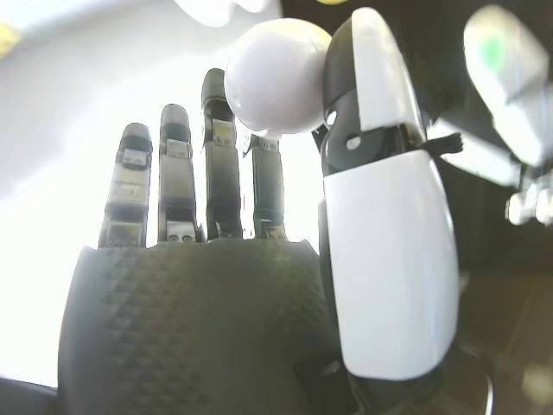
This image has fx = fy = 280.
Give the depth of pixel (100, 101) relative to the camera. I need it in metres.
0.307
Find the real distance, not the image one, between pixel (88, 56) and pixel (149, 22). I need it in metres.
0.083
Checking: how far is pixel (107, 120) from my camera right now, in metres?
0.314
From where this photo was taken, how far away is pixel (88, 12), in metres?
0.278
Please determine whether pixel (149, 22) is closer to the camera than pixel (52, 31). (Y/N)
N.
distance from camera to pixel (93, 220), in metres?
0.330
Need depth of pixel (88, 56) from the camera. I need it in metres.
0.291
